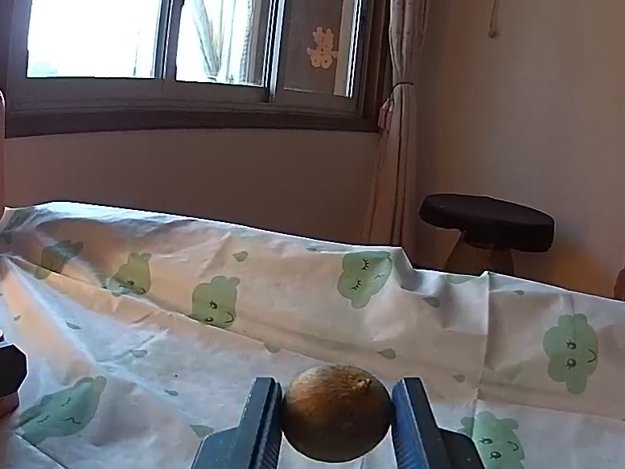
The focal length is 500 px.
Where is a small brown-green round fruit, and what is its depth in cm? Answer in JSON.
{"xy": [337, 412], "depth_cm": 11.0}
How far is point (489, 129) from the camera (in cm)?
236.7
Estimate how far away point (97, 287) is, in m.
0.411
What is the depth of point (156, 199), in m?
1.489
